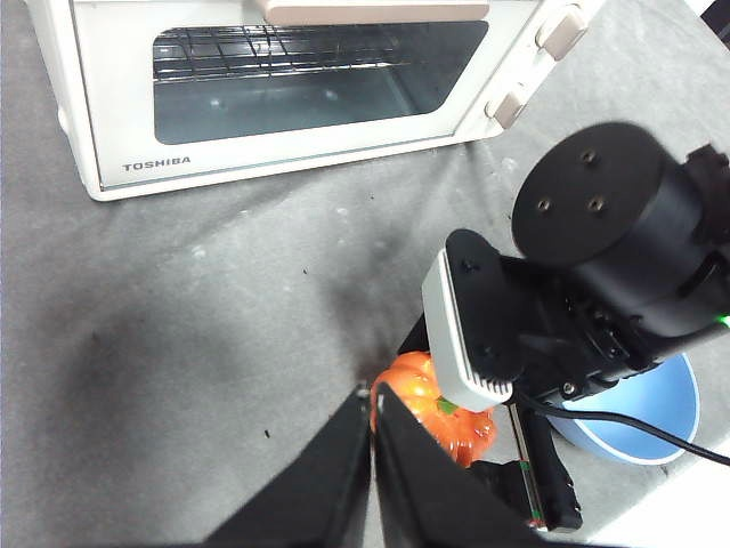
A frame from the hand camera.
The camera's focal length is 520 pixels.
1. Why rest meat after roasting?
Resting helps the meat keep its juices when it is cut.
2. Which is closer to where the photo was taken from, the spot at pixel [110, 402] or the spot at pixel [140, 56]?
The spot at pixel [140, 56].
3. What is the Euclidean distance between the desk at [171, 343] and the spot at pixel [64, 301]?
Approximately 2.8 in.
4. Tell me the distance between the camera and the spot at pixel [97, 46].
Approximately 9.6 in.
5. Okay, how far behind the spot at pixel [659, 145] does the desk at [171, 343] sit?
Approximately 6.1 in.
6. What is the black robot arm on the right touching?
It appears to be touching an orange, pumpkin-shaped object.
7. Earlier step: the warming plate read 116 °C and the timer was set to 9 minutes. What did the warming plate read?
116 °C
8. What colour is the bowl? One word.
Blue
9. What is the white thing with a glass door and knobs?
It is a Toshiba toaster oven.
